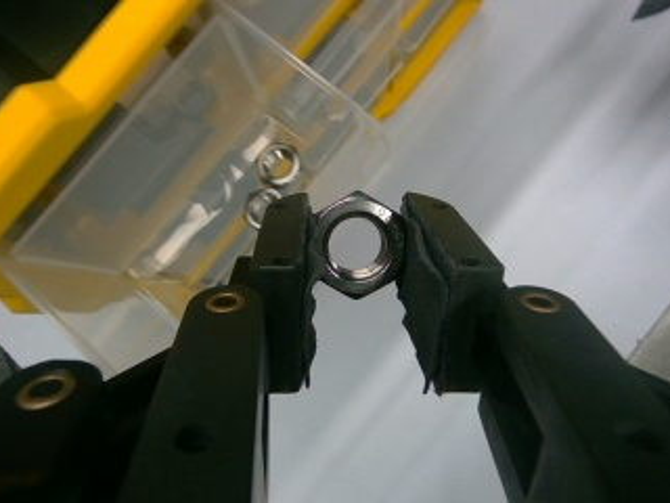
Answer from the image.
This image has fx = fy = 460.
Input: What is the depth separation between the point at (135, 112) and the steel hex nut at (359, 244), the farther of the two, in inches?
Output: about 10.9 inches
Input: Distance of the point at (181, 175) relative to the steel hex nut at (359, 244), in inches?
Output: about 9.6 inches
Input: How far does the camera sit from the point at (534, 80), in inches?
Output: about 17.6 inches
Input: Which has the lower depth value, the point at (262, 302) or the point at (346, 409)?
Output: the point at (262, 302)
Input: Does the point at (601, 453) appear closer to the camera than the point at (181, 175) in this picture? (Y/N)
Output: Y
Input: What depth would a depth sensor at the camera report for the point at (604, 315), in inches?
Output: about 16.2 inches
